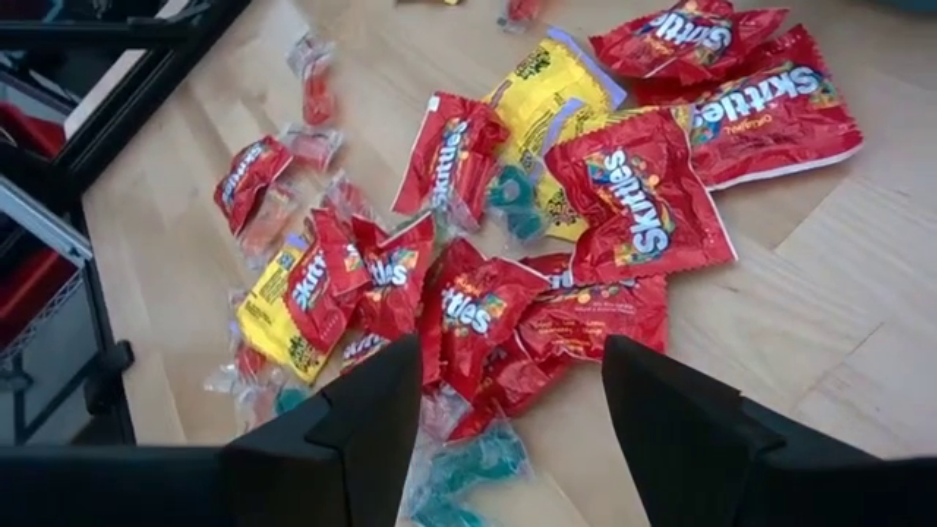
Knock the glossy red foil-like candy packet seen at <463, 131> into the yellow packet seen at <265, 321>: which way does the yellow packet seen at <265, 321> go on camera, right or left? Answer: left
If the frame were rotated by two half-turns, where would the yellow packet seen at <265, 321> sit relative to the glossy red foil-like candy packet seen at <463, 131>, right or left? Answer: left
